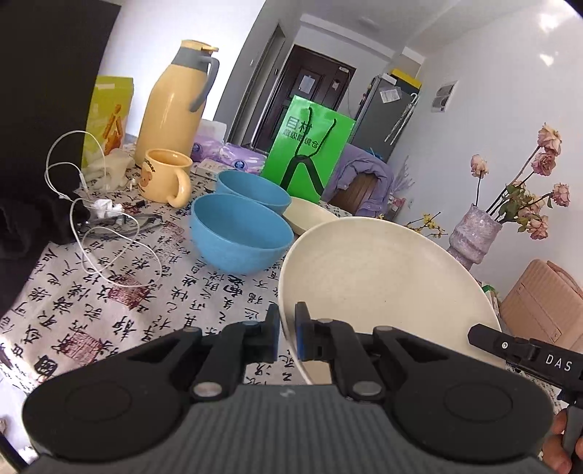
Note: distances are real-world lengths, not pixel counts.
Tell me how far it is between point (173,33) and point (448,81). 10 ft
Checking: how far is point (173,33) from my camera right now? 7 ft
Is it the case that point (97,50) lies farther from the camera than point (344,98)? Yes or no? No
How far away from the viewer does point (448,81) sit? 6 ft
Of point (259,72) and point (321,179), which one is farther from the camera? Point (259,72)
